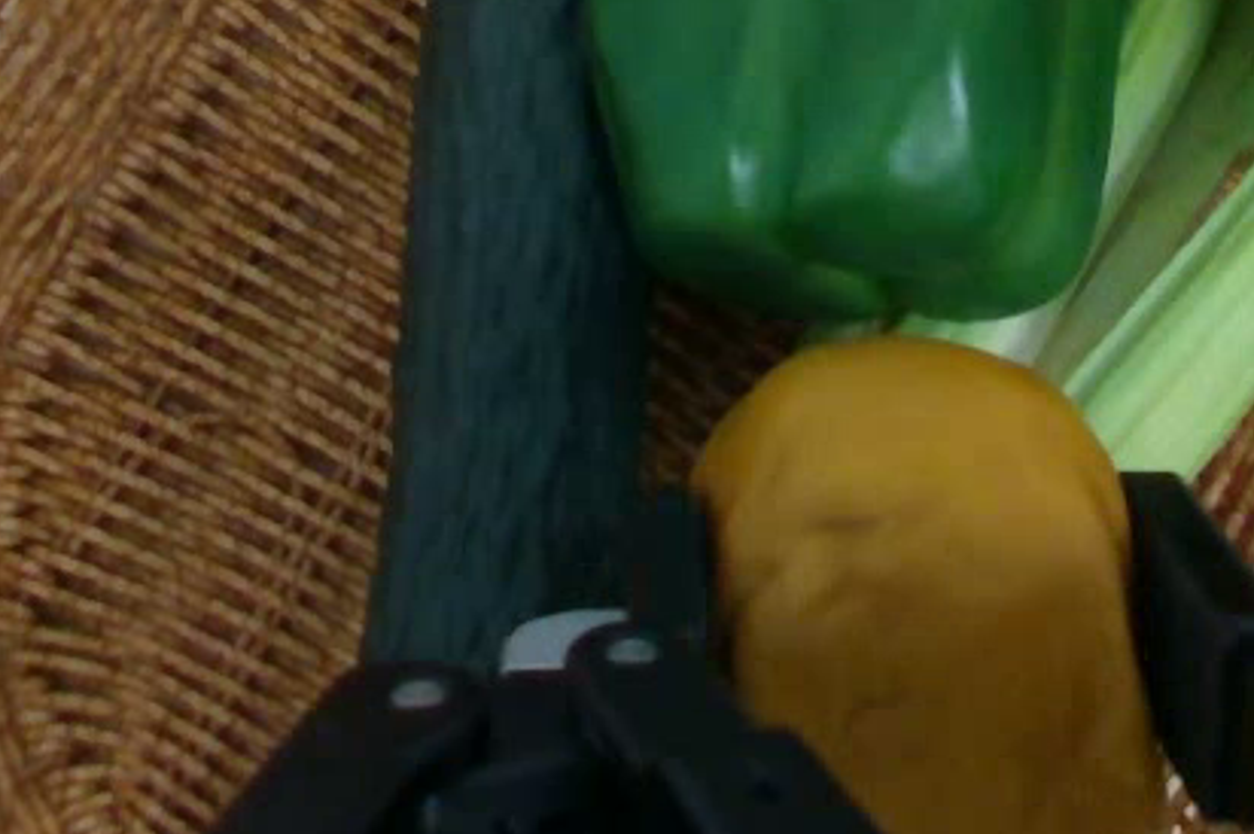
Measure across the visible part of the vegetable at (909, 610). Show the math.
Physical size ≈ 3.8 cm
Edges: (733, 637), (1127, 578)
Apparent size = √((1127 - 733)² + (637 - 578)²) = 398 px
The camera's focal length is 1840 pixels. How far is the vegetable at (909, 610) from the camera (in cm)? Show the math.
Depth = focal length × physical size / apparent size = 1840 × 3.8 / 398 = 17.6 cm
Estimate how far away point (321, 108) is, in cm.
30.7
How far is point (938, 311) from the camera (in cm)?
24.5
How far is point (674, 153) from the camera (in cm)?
22.9
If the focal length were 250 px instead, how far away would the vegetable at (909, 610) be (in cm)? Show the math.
Depth = focal length × physical size / apparent size = 250 × 3.8 / 398 = 2.4 cm
